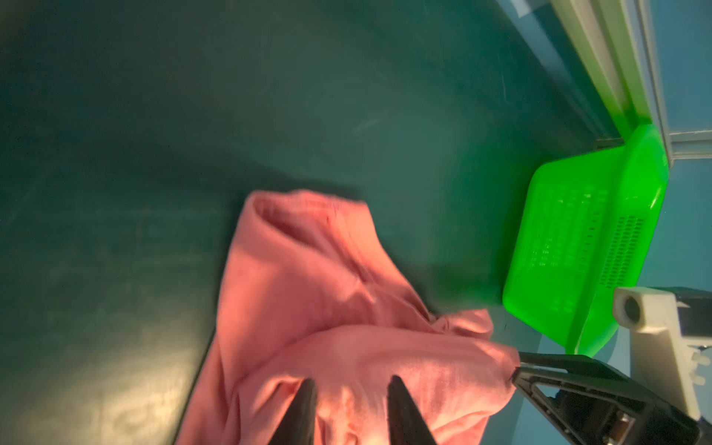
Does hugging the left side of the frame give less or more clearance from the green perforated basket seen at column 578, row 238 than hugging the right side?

more

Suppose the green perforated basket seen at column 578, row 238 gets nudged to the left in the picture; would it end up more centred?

yes

